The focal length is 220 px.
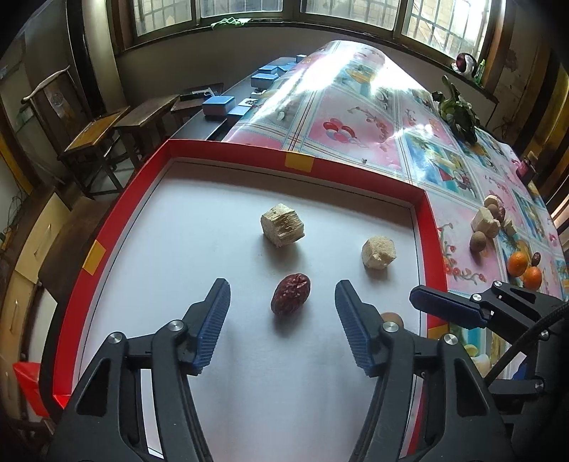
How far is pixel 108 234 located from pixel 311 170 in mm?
184

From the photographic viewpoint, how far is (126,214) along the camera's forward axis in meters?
0.153

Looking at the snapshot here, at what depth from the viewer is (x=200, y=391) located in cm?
10.4

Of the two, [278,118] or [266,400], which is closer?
[266,400]

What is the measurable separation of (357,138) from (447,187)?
0.144m

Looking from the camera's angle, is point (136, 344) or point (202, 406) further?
point (202, 406)

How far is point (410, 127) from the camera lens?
0.313 meters

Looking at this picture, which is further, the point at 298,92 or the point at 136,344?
the point at 298,92

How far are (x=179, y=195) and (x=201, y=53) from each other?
1.412 m

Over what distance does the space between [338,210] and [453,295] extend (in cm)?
11.9

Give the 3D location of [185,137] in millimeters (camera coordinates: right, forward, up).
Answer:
(-128, 250, 125)

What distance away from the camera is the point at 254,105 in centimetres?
26.4

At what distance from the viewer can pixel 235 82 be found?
44.58 inches

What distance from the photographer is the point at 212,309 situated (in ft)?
0.294

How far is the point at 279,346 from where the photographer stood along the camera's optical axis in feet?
0.409

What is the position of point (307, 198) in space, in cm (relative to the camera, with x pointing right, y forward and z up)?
(2.3, 19.2, 3.0)

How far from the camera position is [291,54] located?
94.5 centimetres
